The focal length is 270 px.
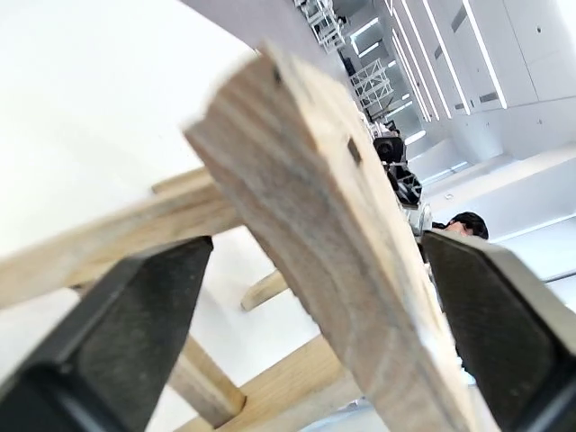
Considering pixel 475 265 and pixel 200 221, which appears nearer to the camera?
pixel 475 265

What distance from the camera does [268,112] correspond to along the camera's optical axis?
0.08m

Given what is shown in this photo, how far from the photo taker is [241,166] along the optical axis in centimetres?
8.3

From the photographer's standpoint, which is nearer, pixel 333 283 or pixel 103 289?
pixel 103 289

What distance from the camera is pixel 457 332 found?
92 millimetres

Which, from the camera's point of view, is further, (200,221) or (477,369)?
(200,221)

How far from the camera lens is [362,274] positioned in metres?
0.08

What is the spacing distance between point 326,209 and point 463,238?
1.62 inches

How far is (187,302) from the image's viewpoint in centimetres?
8.8

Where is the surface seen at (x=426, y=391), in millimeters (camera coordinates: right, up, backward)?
(44, -56, -94)

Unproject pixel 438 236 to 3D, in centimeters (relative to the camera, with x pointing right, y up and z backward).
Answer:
(4.7, -0.2, -9.1)

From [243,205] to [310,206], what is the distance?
23 millimetres

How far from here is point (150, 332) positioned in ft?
0.22

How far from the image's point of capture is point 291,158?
3.09 inches

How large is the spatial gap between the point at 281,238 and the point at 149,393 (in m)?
0.05

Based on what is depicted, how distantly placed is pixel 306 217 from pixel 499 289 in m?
0.05

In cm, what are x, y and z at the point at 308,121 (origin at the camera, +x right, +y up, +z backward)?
(0.3, 3.0, -7.5)

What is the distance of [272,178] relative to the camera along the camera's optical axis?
0.269ft

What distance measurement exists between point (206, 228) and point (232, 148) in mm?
49

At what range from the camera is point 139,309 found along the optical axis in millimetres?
62

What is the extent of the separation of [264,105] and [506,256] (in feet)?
0.24
